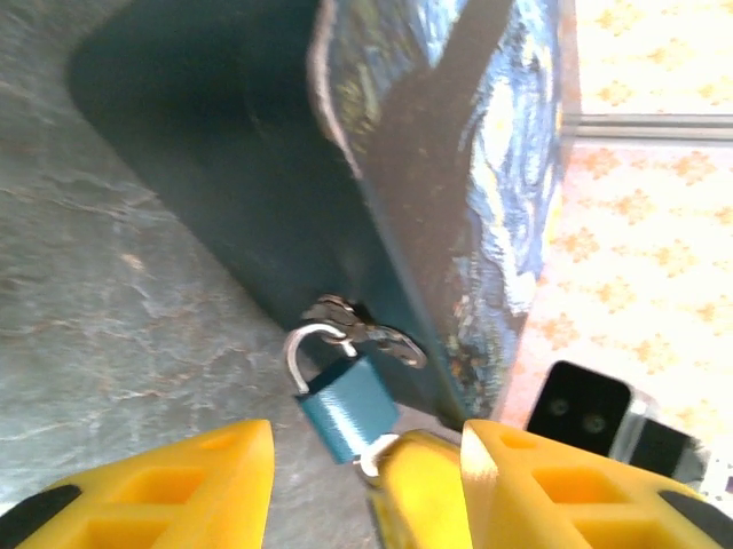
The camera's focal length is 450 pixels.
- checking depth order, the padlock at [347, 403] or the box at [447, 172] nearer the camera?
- In this photo, of the padlock at [347, 403] and the box at [447, 172], the one closer to the camera is the box.
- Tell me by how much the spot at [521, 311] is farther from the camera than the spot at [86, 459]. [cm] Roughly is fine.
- The depth gap between the spot at [86, 459] and the farther spot at [521, 311] is 6 cm.
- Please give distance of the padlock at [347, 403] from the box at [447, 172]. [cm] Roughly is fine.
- The vector from the padlock at [347, 403] to the box at [447, 172] has a length of 7 cm.
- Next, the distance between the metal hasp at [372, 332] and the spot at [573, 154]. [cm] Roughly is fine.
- The Euclidean distance from the metal hasp at [372, 332] to the spot at [573, 154] measures 75 cm.
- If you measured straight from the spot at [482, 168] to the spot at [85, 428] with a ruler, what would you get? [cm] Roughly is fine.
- Measured point to point, the spot at [482, 168] and the spot at [85, 428] are 13 cm apart.
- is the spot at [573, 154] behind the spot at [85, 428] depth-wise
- Yes
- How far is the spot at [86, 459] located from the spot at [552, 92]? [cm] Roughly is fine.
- Measured in 3D, the distance from the spot at [86, 459] to the spot at [552, 92] is 19 cm.
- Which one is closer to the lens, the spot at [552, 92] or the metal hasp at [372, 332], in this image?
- Of the spot at [552, 92] and the metal hasp at [372, 332], nearest the camera position is the metal hasp at [372, 332].
